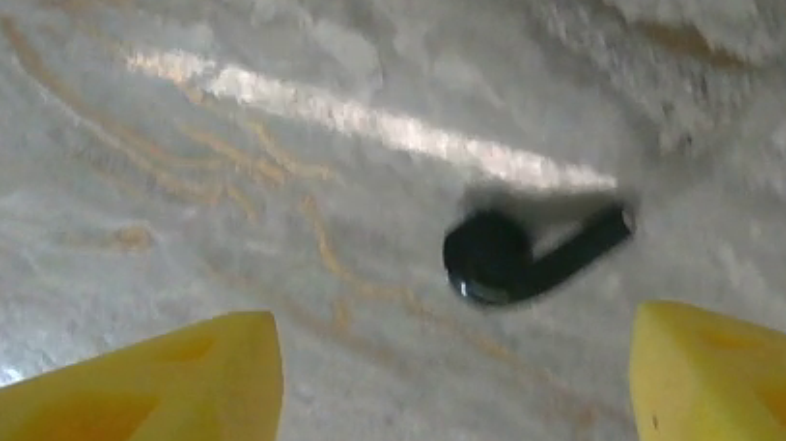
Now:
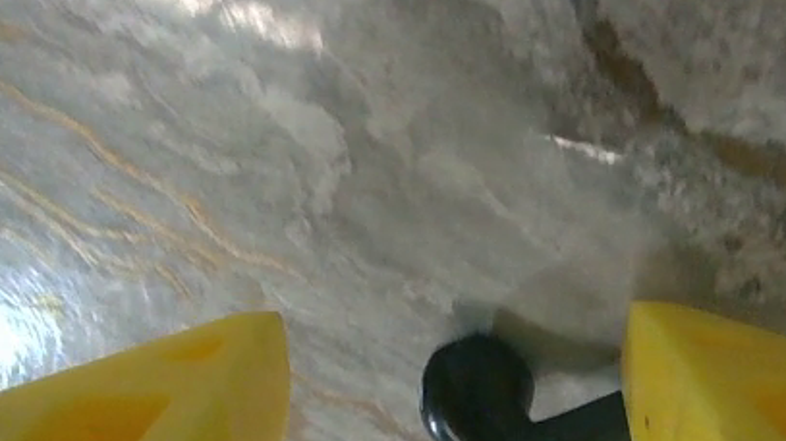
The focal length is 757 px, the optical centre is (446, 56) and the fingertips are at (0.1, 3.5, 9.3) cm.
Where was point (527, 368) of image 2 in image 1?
[524, 230]
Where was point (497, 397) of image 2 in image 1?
[504, 255]
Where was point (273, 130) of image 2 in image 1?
[322, 56]
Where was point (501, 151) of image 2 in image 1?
[493, 53]
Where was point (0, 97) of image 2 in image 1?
[106, 54]
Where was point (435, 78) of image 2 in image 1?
[443, 0]
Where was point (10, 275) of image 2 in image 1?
[102, 214]
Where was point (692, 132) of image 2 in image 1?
[629, 20]
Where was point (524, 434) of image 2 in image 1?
[525, 270]
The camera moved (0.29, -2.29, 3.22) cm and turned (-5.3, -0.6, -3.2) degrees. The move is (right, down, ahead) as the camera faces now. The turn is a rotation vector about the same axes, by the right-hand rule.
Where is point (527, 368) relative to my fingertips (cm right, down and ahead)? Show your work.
Match in image 1: (524, 230)
Lens distortion: small
Corrected for the turn = (524, 230) rotated by (5.3, 0.6, 3.2) degrees = (523, 162)
Parallax in y = 162 - 368 = -206 px
Pixels from centre = 162 - 56 = 106 px
Depth = (focal length * move down - pixels from centre * move ahead) / parallax = (757 * (-2.29) - 106 * 3.22) / (-206) = (-1733.53 - 341.32) / (-206) = -2074.85 / (-206) = 10.1 cm
Right of the camera = (x - centre x) * depth / focal length = (527 - 446) * 10.1 / 757 = 1.1 cm
Down from the camera = (y - centre y) * depth / focal length = (368 - 56) * 10.1 / 757 = 4.2 cm
Offset = (right, down, depth) - fingertips = (1.1, 4.2, 10.1) - (0.1, 3.5, 9.3) = (1.0, 0.7, 0.8) cm
Between the fingers? yes
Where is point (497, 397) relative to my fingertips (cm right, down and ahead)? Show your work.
Match in image 1: (504, 255)
Lens distortion: small
Corrected for the turn = (504, 255) rotated by (5.3, 0.6, 3.2) degrees = (502, 185)
Parallax in y = 185 - 397 = -212 px
Pixels from centre = 185 - 56 = 129 px
Depth = (focal length * move down - pixels from centre * move ahead) / parallax = (757 * (-2.29) - 129 * 3.22) / (-212) = (-1733.53 - 415.38) / (-212) = -2148.91 / (-212) = 10.1 cm
Right of the camera = (x - centre x) * depth / focal length = (497 - 446) * 10.1 / 757 = 0.7 cm
Down from the camera = (y - centre y) * depth / focal length = (397 - 56) * 10.1 / 757 = 4.5 cm
Offset = (right, down, depth) - fingertips = (0.7, 4.5, 10.1) - (0.1, 3.5, 9.3) = (0.6, 1.0, 0.8) cm
Between the fingers? maybe
